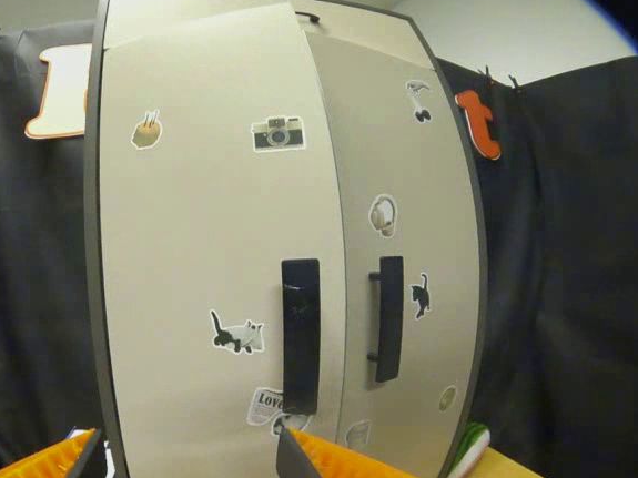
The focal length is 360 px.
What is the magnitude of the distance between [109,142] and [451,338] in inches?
18.55

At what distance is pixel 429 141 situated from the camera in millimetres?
415

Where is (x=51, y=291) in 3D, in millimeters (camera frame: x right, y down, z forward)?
(-535, 113, 562)

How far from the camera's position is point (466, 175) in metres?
0.460

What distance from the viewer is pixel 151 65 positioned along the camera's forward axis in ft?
1.056

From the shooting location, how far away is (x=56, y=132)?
55.6 centimetres

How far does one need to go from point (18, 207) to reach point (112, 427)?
57.0cm

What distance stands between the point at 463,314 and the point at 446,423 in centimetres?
17.5

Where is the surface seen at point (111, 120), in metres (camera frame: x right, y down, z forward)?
(-0.210, -0.156, 0.319)

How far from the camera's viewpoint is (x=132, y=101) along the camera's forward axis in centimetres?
32.1

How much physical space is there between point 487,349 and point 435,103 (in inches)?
29.46

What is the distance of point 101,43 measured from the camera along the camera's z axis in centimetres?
33.5

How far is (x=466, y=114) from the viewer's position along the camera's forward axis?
89.1 centimetres

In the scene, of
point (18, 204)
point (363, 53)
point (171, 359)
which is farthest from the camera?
point (18, 204)

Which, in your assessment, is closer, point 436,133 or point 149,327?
point 149,327

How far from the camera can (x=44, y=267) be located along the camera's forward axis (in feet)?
1.832

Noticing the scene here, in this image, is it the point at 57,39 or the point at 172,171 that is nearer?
the point at 172,171

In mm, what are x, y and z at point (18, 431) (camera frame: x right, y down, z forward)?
(-621, 487, 453)

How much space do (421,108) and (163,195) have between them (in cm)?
33.8

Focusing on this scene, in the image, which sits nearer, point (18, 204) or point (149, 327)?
point (149, 327)

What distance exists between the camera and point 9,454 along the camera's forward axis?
41.9 cm

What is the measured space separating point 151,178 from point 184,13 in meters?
0.299

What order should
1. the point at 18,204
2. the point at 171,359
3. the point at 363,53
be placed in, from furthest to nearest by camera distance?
1. the point at 18,204
2. the point at 363,53
3. the point at 171,359
